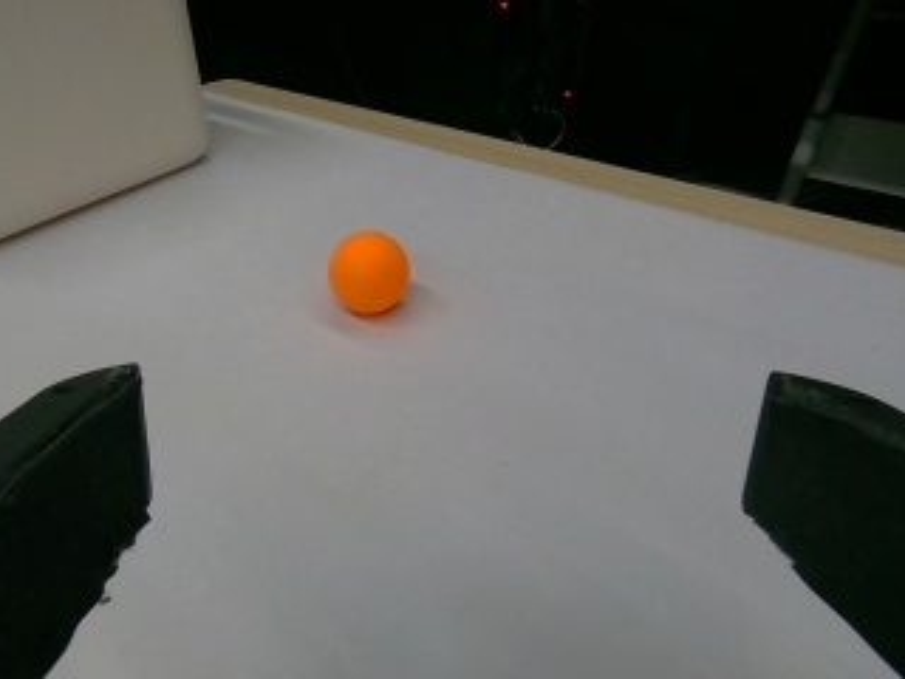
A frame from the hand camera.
Is the breadth of the ball near (369, 270) smaller than 0.7 inches?
no

At what distance from the camera does the ball near (369, 270) appear? Roughly is fine. Answer in a sentence.
It's 11 inches away.

